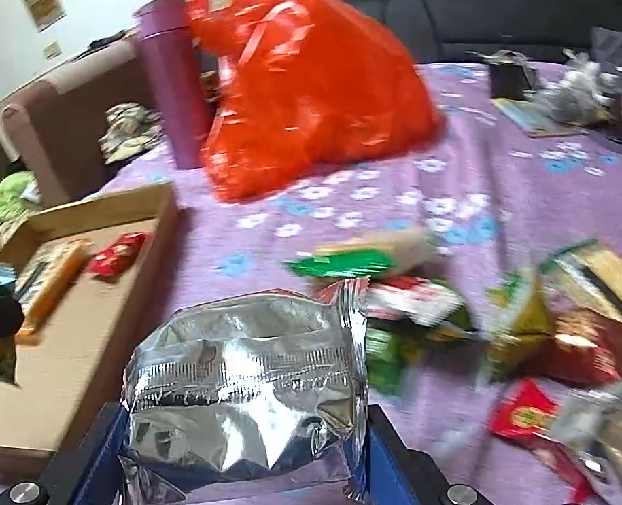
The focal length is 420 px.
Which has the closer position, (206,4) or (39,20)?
(206,4)

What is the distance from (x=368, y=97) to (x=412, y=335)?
0.262m

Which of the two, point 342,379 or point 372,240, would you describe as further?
point 372,240

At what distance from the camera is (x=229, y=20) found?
0.394 metres

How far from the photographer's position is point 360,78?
0.381m

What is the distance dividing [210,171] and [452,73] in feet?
1.404

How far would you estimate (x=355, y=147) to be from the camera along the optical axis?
40.2cm

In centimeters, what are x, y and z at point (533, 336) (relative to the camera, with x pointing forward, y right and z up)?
(18.0, 10.9, -3.6)

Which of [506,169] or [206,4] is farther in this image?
[206,4]

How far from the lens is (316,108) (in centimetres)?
38.2

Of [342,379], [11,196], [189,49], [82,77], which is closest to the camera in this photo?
[342,379]

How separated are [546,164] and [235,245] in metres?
0.300

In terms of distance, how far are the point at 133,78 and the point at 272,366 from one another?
5.653 feet

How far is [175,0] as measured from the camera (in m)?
0.405

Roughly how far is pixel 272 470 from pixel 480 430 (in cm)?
13.4

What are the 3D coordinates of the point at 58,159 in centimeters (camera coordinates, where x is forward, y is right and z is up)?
(123.3, -85.5, 34.9)

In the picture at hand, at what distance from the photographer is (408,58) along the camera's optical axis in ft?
1.331

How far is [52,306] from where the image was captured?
32.3cm

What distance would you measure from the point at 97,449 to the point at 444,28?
5.100 feet

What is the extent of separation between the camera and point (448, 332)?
0.633 feet

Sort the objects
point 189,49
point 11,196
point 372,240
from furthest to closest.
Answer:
1. point 11,196
2. point 189,49
3. point 372,240

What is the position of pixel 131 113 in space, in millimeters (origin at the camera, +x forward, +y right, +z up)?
(1385, -639, 534)

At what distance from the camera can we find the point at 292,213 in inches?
14.53
